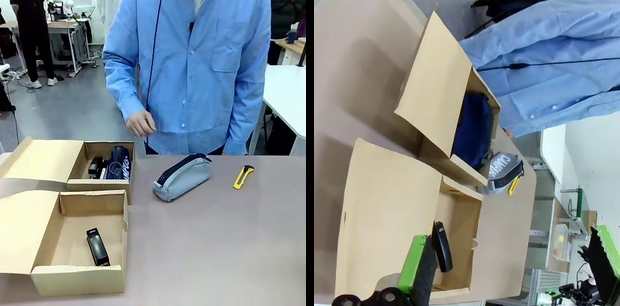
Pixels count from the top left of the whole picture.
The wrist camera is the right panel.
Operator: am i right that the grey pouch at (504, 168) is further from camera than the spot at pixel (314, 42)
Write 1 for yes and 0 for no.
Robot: 1
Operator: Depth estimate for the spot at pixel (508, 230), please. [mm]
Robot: Approximately 1019 millimetres
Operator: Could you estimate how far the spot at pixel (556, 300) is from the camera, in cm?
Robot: Approximately 180.2 centimetres
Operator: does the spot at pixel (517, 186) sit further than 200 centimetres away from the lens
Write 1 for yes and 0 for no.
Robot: 0
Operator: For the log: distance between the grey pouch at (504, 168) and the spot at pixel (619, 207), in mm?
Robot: Approximately 2906 millimetres
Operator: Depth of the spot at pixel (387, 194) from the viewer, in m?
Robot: Approximately 0.415 metres
